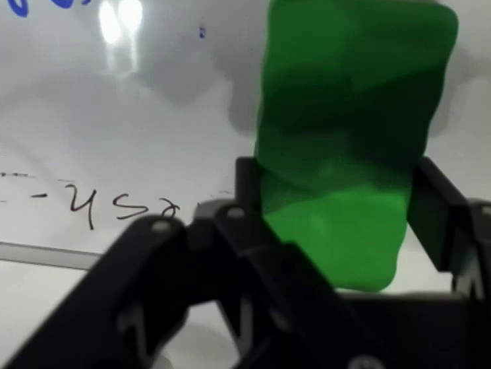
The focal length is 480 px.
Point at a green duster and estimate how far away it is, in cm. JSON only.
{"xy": [353, 59], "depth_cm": 14.3}
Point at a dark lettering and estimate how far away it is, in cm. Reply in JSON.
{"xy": [41, 196], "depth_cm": 28.3}
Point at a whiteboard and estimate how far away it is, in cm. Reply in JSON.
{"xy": [80, 111], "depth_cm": 25.9}
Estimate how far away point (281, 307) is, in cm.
8.5
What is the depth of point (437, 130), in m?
0.25
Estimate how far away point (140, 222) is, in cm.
11.8
